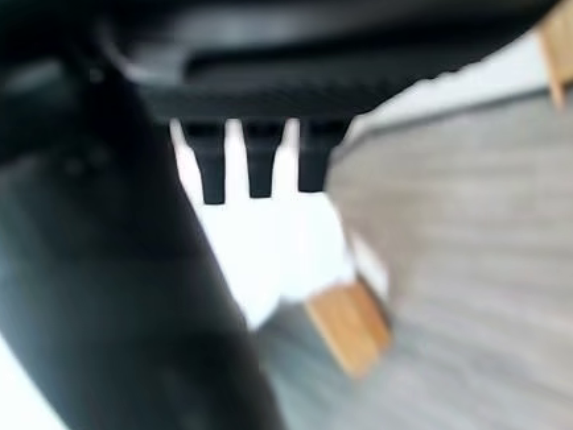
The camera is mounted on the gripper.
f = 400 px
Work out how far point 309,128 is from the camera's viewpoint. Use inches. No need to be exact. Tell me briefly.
The distance from the camera to point 309,128 is 5 in.

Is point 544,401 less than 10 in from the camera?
No.

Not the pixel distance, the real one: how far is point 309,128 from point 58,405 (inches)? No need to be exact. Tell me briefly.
Point 58,405 lies at a distance from point 309,128 of about 4 in.

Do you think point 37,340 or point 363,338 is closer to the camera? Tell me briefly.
Between point 37,340 and point 363,338, the one that comes first in depth is point 37,340.

